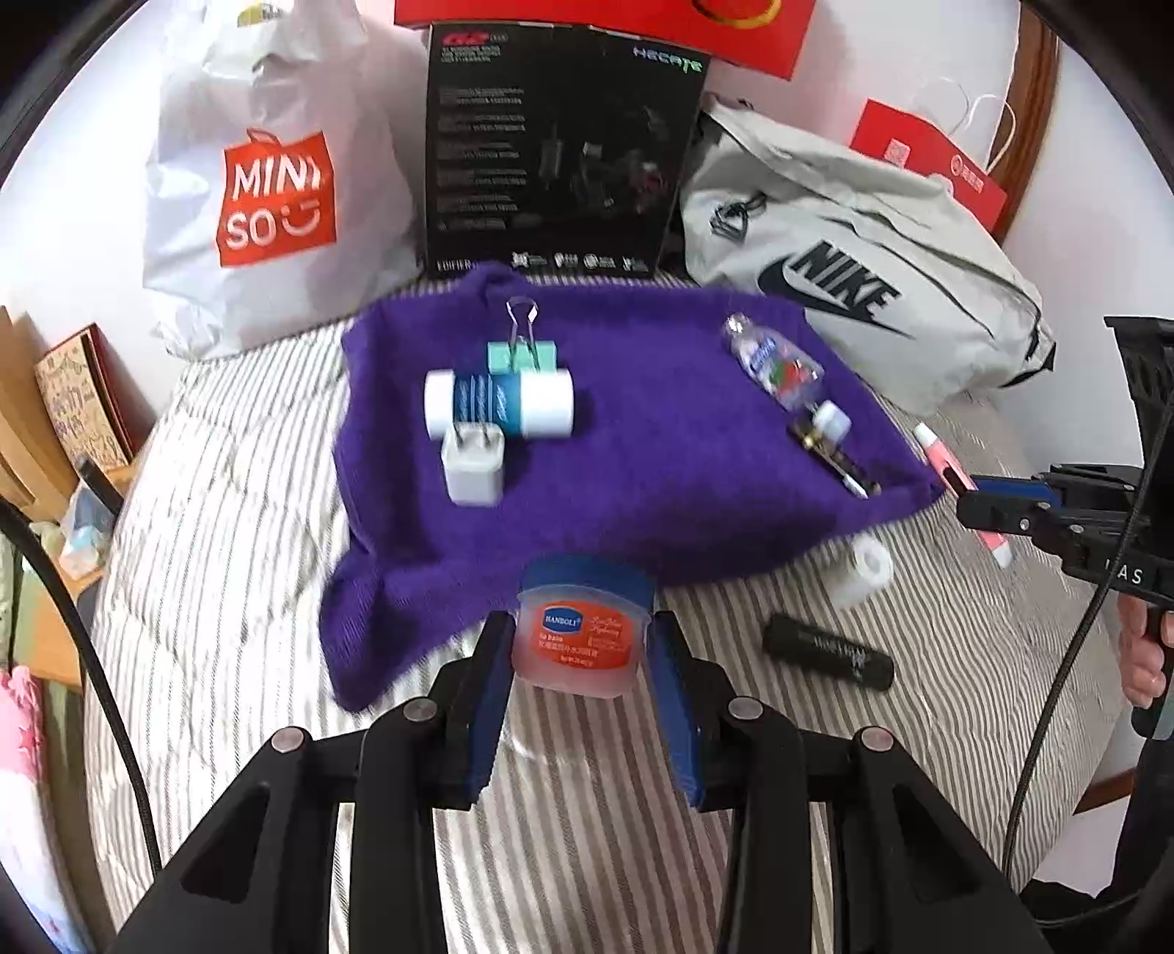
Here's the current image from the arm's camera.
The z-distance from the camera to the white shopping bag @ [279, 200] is 17.7cm.
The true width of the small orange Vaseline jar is 3.2cm.
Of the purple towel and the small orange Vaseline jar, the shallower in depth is the small orange Vaseline jar.
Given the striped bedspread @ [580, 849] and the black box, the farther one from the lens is the black box.
